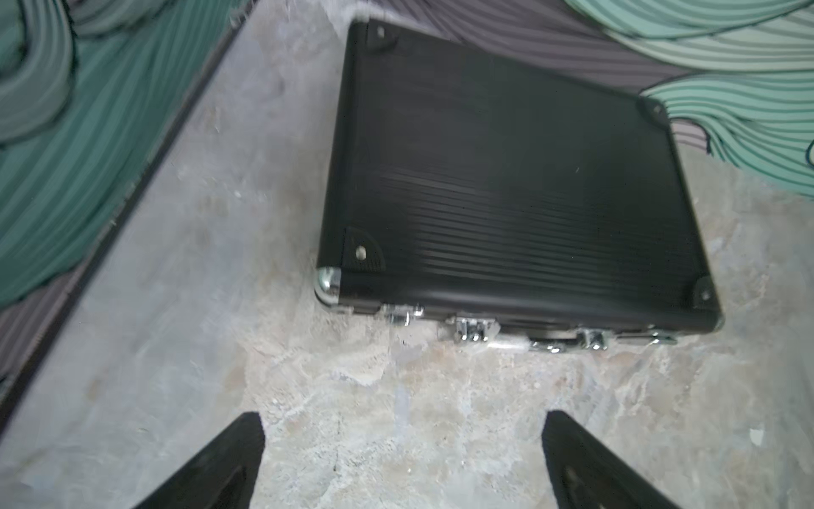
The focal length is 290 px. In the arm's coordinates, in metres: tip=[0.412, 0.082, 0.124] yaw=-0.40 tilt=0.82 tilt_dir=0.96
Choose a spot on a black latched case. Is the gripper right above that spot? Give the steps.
Black latched case: pixel (506, 189)
Where the gripper would land: (367, 390)
Offset right in the image: about 0.088 m
Offset up in the image: about 0.125 m
Image right, in the arm's axes = (cos(yaw), sin(yaw)) = (cos(-0.40), sin(-0.40)) = (0.921, -0.389)
Image up, in the arm's axes = (-sin(yaw), cos(yaw)) = (0.389, 0.921)
Move = offset right * image right + offset up * image up = 0.088 * (0.921, -0.389) + 0.125 * (0.389, 0.921) = (0.130, 0.081) m
Target = tip + move = (0.412, 0.082) + (0.130, 0.081) = (0.542, 0.163) m
Distance to move = sqrt(0.130^2 + 0.081^2) = 0.153 m
Lined up (within 0.02 m)? 0.153 >= 0.02, so no
